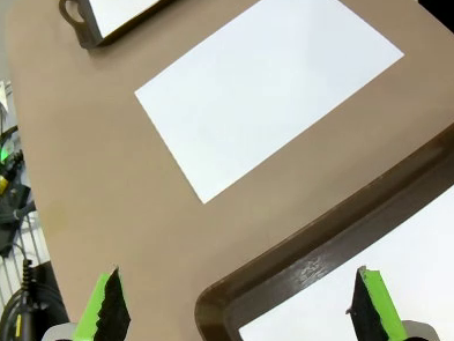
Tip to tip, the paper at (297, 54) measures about 12 inches.
